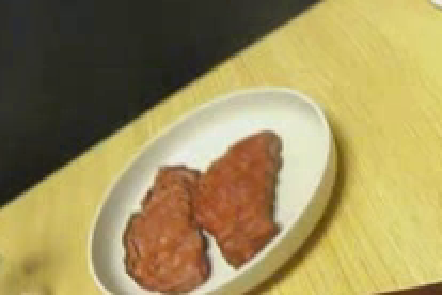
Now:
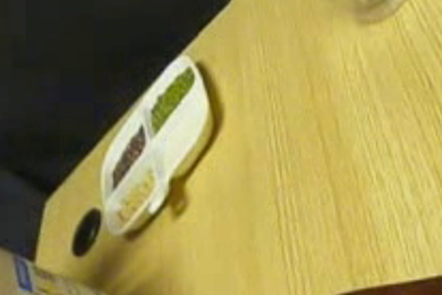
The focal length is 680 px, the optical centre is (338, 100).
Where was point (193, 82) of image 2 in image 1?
out of view
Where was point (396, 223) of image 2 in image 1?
out of view
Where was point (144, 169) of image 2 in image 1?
out of view
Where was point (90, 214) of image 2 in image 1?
out of view
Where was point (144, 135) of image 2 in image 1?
out of view
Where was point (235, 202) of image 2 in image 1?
out of view
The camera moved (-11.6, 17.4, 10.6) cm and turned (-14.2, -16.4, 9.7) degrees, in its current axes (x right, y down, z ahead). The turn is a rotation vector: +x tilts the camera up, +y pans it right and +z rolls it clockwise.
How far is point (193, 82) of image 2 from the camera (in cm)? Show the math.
Same point in image 1: out of view, so can't triangulate
Estimated depth ≈ 60.7 cm
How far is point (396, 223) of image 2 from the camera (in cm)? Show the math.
Same point in image 1: out of view, so can't triangulate
Estimated depth ≈ 34.6 cm
